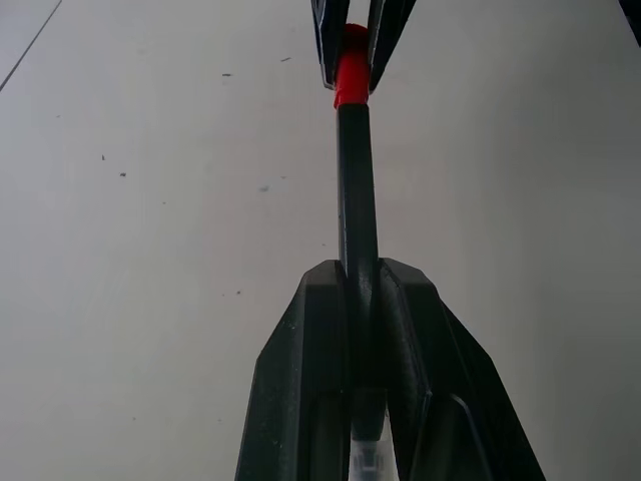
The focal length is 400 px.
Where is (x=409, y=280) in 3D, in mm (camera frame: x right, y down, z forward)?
(18, 7, 78)

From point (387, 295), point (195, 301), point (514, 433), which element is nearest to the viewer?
point (514, 433)

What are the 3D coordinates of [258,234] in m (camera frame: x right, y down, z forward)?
(-0.026, -0.003, 0.169)

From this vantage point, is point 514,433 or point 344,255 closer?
point 514,433

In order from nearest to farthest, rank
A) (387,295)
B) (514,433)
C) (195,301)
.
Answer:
(514,433), (387,295), (195,301)

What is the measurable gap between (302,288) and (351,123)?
2.04 inches

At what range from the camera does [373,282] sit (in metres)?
0.087

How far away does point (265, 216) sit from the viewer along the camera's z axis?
0.173 m

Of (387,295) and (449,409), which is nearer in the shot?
(449,409)

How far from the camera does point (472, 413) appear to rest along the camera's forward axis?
57 millimetres

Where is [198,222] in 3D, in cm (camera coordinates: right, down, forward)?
(-5.4, -0.9, 17.6)

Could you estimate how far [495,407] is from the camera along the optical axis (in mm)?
59

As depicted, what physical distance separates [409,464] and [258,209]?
12.8cm

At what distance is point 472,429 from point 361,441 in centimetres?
3.4

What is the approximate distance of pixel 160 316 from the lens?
0.156 metres

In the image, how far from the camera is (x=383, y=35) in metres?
0.110

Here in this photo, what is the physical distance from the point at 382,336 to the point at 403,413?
0.018 metres

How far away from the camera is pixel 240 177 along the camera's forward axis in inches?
7.29

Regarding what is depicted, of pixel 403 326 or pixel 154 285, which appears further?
pixel 154 285

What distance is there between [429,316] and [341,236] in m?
0.032

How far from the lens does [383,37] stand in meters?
0.110

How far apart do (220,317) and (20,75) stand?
22.9 cm

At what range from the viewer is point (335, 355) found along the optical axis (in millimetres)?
63
